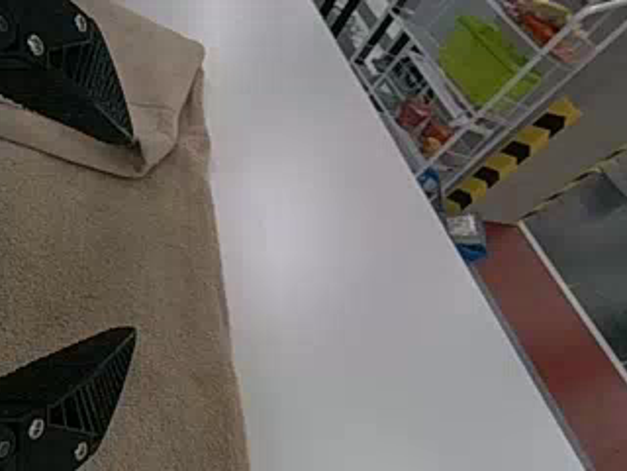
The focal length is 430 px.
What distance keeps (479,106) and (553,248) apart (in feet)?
6.797

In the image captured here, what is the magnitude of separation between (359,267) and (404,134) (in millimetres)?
1534

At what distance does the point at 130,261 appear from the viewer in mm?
274

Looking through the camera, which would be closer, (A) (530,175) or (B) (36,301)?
(B) (36,301)

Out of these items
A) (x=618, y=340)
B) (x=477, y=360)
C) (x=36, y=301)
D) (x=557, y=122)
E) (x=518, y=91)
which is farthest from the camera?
(x=618, y=340)

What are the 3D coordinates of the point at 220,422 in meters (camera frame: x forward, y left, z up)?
(0.244, 0.054, -0.109)

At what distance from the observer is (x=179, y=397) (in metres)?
0.244

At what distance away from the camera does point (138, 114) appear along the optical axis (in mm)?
342

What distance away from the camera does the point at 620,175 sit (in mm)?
5849

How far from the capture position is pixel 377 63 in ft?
9.520

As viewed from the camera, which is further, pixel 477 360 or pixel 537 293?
pixel 537 293

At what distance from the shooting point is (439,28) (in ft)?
6.731

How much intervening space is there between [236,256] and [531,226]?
3.355 m

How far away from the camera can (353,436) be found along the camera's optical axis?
301 mm

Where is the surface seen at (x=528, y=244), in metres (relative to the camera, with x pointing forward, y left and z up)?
(3.017, -1.492, -0.061)

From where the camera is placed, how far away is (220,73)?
1.601 feet

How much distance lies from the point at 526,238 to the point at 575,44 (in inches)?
72.31

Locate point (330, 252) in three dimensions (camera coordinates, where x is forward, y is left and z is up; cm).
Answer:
(40.6, -1.5, -1.6)

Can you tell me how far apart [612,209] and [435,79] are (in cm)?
383.4

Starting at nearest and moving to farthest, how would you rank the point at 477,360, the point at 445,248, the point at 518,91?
the point at 477,360 → the point at 445,248 → the point at 518,91

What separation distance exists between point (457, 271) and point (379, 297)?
15.1 centimetres

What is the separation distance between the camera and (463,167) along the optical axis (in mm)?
1853
